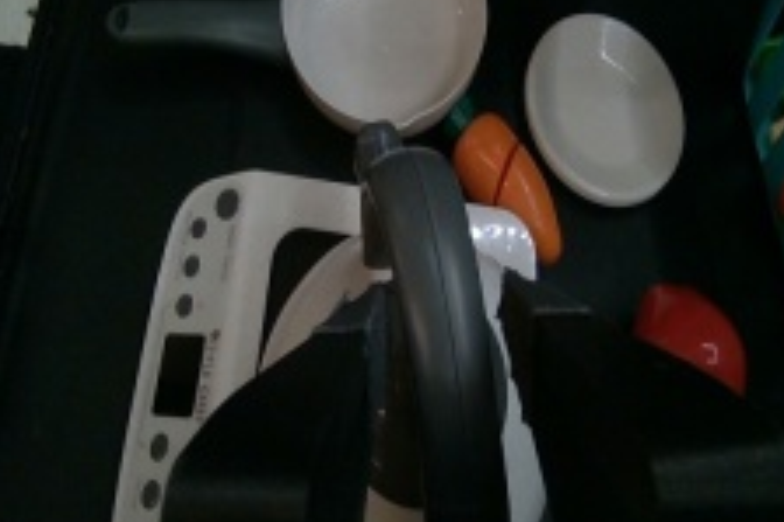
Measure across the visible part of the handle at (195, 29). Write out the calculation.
Actual span ≈ 8.7 cm
Edge pixels: (110, 29), (281, 29)
Span in pixels = 281 - 110 = 171 px
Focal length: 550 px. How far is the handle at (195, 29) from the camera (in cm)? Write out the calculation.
Depth = focal length · actual span / span in pixels = 550 · 8.7 / 171 = 28.0 cm
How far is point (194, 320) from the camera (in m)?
0.246
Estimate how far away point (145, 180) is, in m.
0.293
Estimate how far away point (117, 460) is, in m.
0.250
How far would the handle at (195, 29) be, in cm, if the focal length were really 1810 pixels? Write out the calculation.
Depth = focal length · actual span / span in pixels = 1810 · 8.7 / 171 = 92.1 cm
